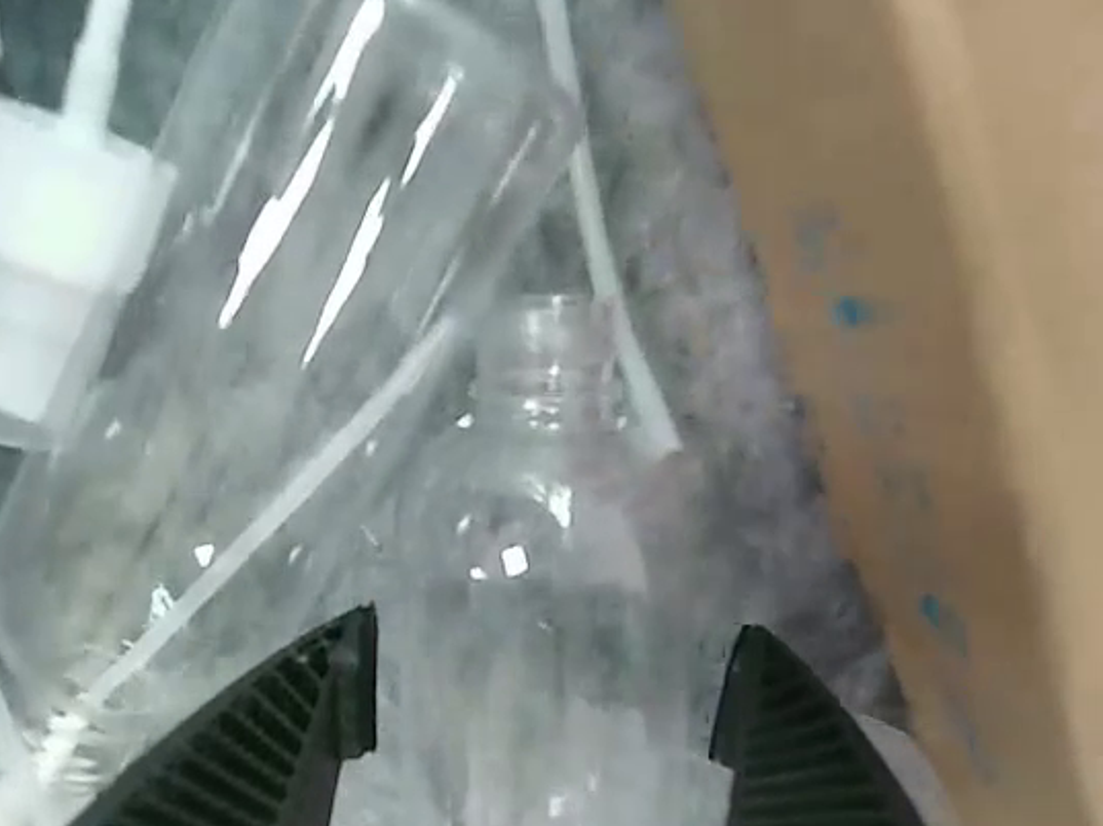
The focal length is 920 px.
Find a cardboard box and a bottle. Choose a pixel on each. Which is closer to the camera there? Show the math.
Cardboard box: at (913, 142), depth ≈ 8.9 cm
Bottle: at (543, 679), depth ≈ 15.5 cm
Depths: 8.9 < 15.5
Closer: cardboard box
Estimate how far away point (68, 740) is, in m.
0.150
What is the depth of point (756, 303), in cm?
14.2
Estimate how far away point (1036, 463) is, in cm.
9.4
